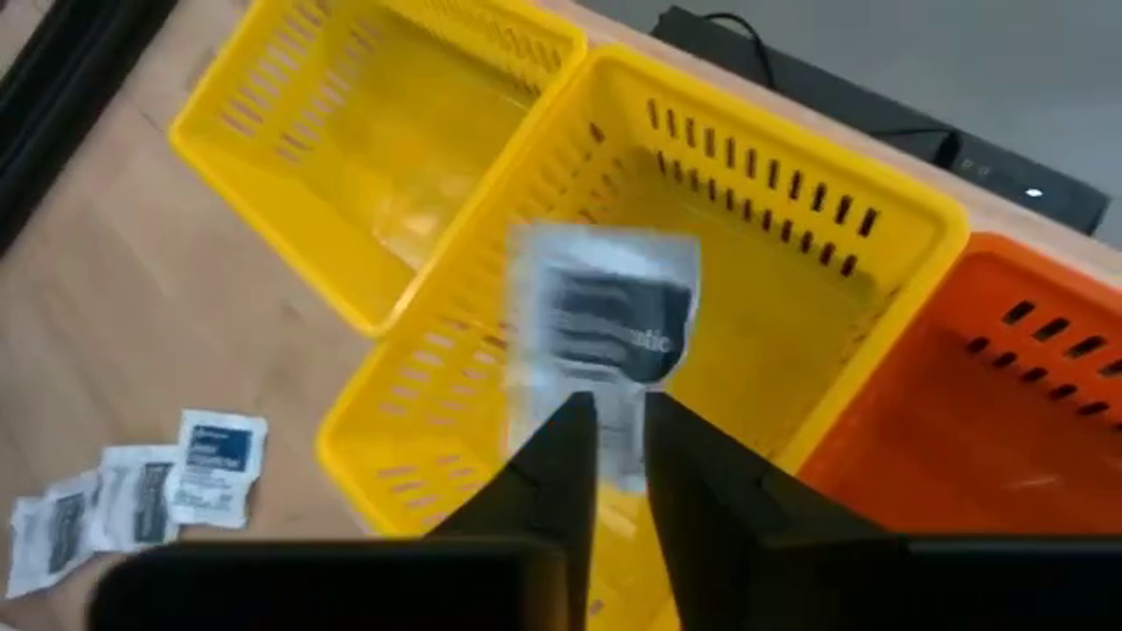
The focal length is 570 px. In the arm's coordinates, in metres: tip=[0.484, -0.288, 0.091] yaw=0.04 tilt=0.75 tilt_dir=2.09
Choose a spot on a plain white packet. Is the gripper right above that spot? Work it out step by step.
Plain white packet: pixel (134, 524)
Spot straight below the gripper: (709, 440)
Error right in the image ≈ -0.270 m
Error up in the image ≈ -0.033 m
Image right, in the arm's axes = (cos(yaw), sin(yaw)) = (cos(0.04), sin(0.04)) = (0.999, 0.040)
Image up, in the arm's axes = (-sin(yaw), cos(yaw)) = (-0.040, 0.999)
Move = error right * image right + error up * image up = -0.270 * (0.999, 0.040) + (-0.033) * (-0.040, 0.999) = (-0.268, -0.044) m
New position = tip + move = (0.484, -0.288) + (-0.268, -0.044) = (0.216, -0.332) m
Length of the move = sqrt((-0.268)^2 + (-0.044)^2) = 0.272 m
Lined up (within 0.02 m)? 0.272 >= 0.02, so no
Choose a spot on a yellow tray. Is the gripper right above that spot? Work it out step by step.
Yellow tray: pixel (363, 102)
Spot straight below the gripper: (709, 440)
Error right in the image ≈ -0.148 m
Error up in the image ≈ 0.159 m
Image right, in the arm's axes = (cos(yaw), sin(yaw)) = (cos(0.04), sin(0.04)) = (0.999, 0.040)
Image up, in the arm's axes = (-sin(yaw), cos(yaw)) = (-0.040, 0.999)
Move = error right * image right + error up * image up = -0.148 * (0.999, 0.040) + 0.159 * (-0.040, 0.999) = (-0.154, 0.153) m
New position = tip + move = (0.484, -0.288) + (-0.154, 0.153) = (0.330, -0.135) m
Length of the move = sqrt((-0.154)^2 + 0.153^2) = 0.217 m
Lined up (within 0.02 m)? 0.217 >= 0.02, so no
